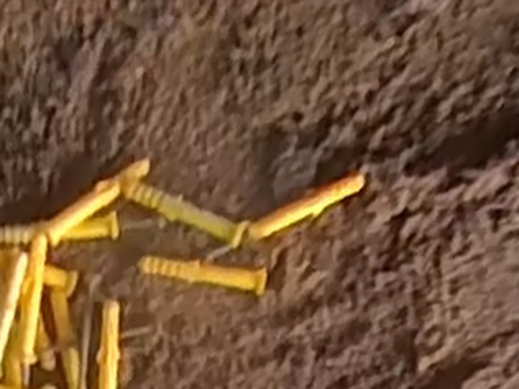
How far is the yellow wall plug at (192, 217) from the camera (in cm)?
54.8
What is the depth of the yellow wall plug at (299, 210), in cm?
54.8
